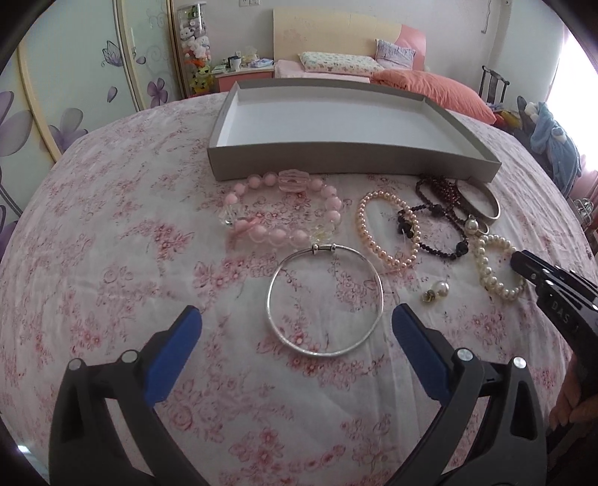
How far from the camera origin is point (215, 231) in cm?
15.6

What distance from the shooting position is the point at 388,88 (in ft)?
0.971

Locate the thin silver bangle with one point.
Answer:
(325,299)

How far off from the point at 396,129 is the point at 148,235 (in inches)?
12.01

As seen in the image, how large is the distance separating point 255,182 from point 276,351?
0.410 ft

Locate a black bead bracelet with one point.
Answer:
[448, 239]

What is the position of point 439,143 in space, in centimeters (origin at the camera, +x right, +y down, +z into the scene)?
(19.4, -13.7, 25.0)

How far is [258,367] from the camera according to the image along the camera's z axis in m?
0.107

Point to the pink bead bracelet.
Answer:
(283, 209)

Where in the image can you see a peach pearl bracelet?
[388,232]

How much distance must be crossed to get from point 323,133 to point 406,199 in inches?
4.71

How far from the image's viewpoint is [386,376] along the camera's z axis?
0.104 metres

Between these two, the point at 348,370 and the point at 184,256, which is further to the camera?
the point at 184,256

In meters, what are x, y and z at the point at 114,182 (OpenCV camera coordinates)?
(-0.208, -0.069, 0.191)

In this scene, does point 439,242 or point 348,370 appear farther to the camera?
point 439,242

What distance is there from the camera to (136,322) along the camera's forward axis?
0.374ft

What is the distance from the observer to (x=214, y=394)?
96 millimetres

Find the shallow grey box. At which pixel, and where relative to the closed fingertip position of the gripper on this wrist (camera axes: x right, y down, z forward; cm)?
(336, 160), offset (3.2, -10.4, 5.0)

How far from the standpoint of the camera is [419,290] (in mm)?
134

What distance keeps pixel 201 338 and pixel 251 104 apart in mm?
304

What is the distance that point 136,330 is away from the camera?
111 millimetres

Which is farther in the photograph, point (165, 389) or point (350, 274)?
point (350, 274)
